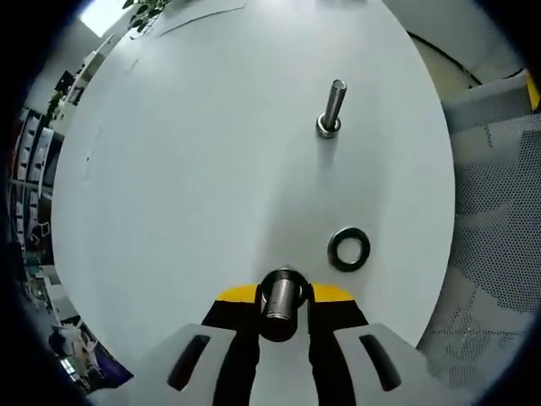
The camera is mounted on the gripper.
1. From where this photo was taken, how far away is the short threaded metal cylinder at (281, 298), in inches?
Its depth is about 3.4 in.
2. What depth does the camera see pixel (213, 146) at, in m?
Depth: 0.158 m.
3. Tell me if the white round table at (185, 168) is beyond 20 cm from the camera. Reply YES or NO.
NO
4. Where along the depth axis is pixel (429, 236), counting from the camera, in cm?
Close to 13.4 cm.
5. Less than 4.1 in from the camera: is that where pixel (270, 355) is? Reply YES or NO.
NO
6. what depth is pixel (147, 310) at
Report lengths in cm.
That's 15.6 cm.
